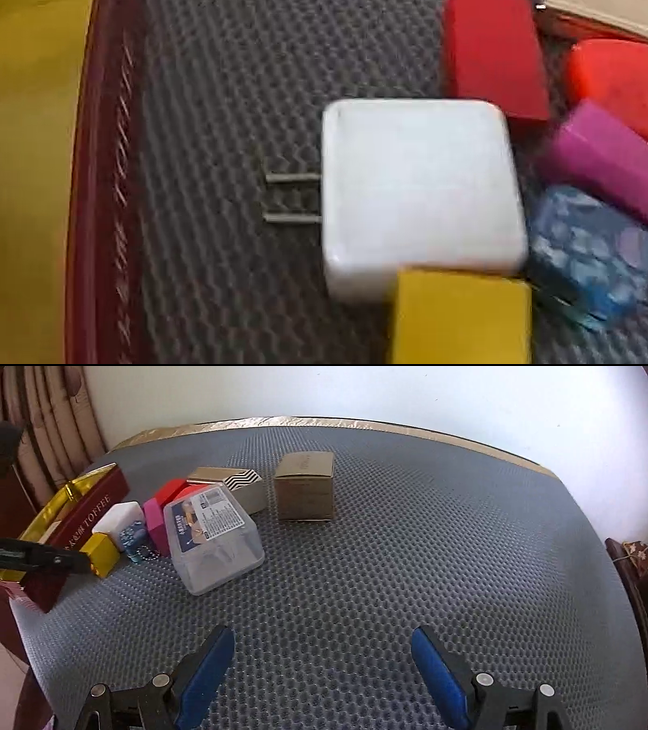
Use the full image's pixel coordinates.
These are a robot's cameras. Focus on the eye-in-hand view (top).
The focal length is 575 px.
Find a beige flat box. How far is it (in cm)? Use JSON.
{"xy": [639, 26], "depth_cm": 19.7}
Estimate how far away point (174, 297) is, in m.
0.159
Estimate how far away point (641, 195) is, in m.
0.158
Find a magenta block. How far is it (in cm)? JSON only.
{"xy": [642, 188], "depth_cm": 15.7}
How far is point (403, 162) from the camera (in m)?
0.147
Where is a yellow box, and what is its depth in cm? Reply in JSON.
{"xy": [460, 343], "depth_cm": 13.0}
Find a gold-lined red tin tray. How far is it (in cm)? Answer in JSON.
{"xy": [101, 201], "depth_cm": 13.2}
